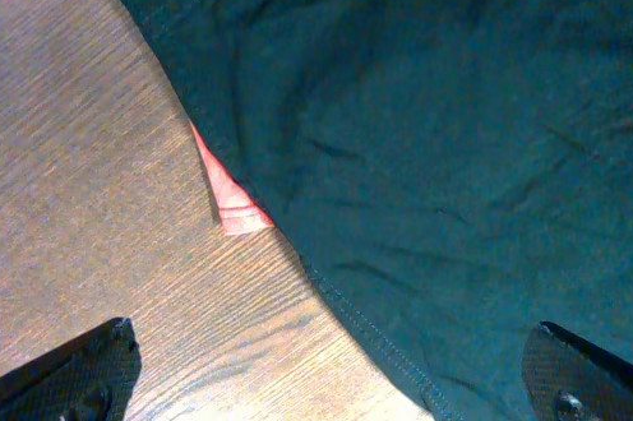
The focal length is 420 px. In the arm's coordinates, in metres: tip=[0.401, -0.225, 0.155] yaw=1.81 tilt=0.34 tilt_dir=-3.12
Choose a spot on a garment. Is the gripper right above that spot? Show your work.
Garment: at (466, 115)
Going straight down, the gripper lands at: (312, 225)
Offset right in the image ≈ 0.087 m
Offset up in the image ≈ 0.064 m
Image right, in the arm's axes = (cos(yaw), sin(yaw)) = (cos(1.81), sin(1.81)) = (-0.237, 0.972)
Image up, in the arm's axes = (-sin(yaw), cos(yaw)) = (-0.972, -0.237)
Move = offset right × image right + offset up × image up = 0.087 × (-0.237, 0.972) + 0.064 × (-0.972, -0.237) = (-0.083, 0.069) m
New position = tip + move = (0.401, -0.225) + (-0.083, 0.069) = (0.318, -0.156) m
Distance to move = √((-0.083)² + 0.069²) = 0.108 m
Lined up (within 0.02 m)? 0.108 ≥ 0.02, so no
